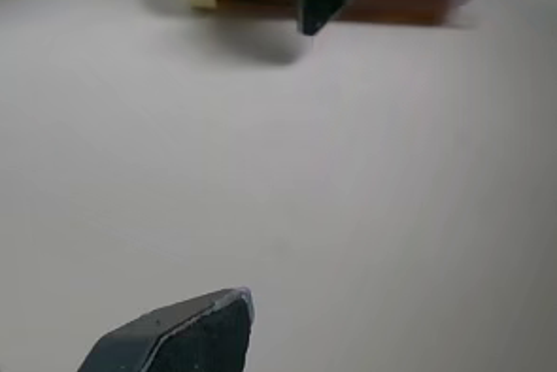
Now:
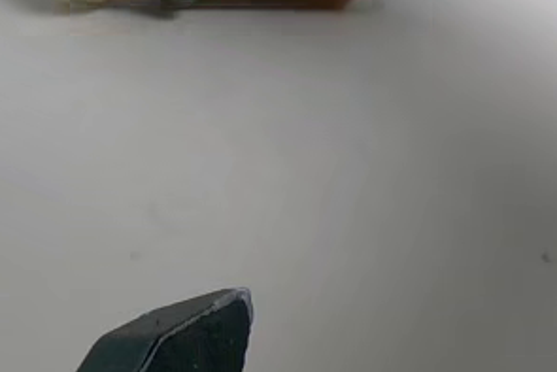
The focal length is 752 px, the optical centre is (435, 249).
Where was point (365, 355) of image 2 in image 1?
[502, 317]
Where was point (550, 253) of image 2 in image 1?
out of view
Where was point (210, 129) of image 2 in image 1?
[330, 133]
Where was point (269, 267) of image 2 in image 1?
[406, 249]
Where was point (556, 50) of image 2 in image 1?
out of view
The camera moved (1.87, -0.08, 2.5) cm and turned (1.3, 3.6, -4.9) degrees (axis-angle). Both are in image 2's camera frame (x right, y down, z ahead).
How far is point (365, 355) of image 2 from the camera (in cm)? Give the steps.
In image 1: (502, 317)
Lens distortion: small
Corrected for the turn = (502, 317) rotated by (-1.3, -3.6, 4.9) degrees = (448, 337)
Disparity in x = 448 − 365 = 83 px
Pixels from centre = 448 − 435 = 13 px
Depth = (focal length × move right − pixels from centre × move ahead) ÷ disparity = (752 × 1.87 − 13 × 2.5) ÷ 83 = (1406.24 − 32.5) ÷ 83 = 1373.74 ÷ 83 = 16.6 cm
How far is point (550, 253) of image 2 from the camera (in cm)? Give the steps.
In image 1: out of view, so can't triangulate
Estimated depth ≈ 20.6 cm
